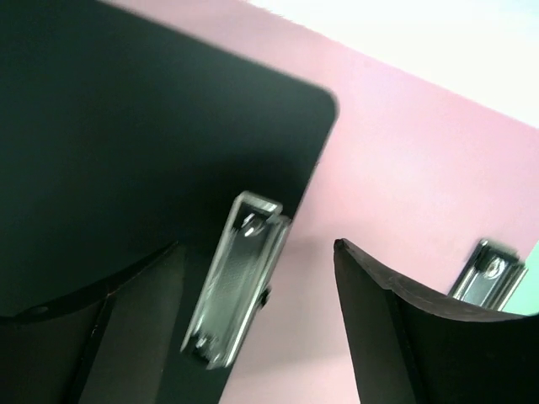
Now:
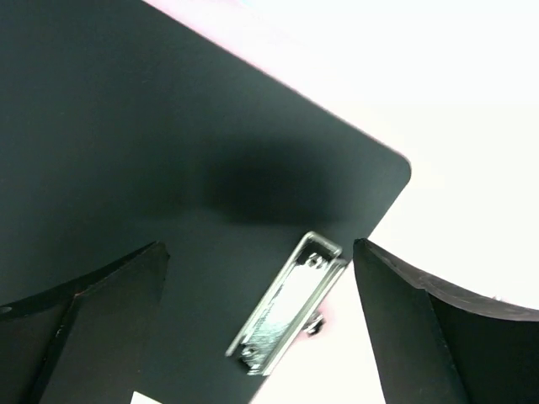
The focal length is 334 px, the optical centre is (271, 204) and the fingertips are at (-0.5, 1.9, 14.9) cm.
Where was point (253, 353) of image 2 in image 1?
[208, 342]
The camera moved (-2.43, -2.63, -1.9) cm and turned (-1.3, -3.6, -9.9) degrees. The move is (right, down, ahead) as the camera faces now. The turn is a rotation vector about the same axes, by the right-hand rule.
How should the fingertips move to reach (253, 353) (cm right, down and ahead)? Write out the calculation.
Same point in image 1: (208, 342)
Lens distortion: small
Corrected for the turn = (208, 342) rotated by (1.3, 3.6, 9.9) degrees = (208, 321)
Disparity in x = 208 − 253 = -45 px
Pixels from centre = 208 − 271 = -63 px
Depth = (focal length × move right − pixels from centre × move ahead) ÷ disparity = (334 × (-2.43) − (-63) × (-1.9)) ÷ (-45) = (-811.62 − 119.7) ÷ (-45) = -931.32 ÷ (-45) = 20.7 cm
Right of the camera = (x − centre x) × depth ÷ focal length = (253 − 271) × 20.7 ÷ 334 = -1.1 cm
Down from the camera = (y − centre y) × depth ÷ focal length = (353 − 204) × 20.7 ÷ 334 = 9.2 cm
Offset = (right, down, depth) − fingertips = (-1.1, 9.2, 20.7) − (-0.5, 1.9, 14.9) = (-0.6, 7.3, 5.8) cm
Would the fingertips close on that exact spot? no
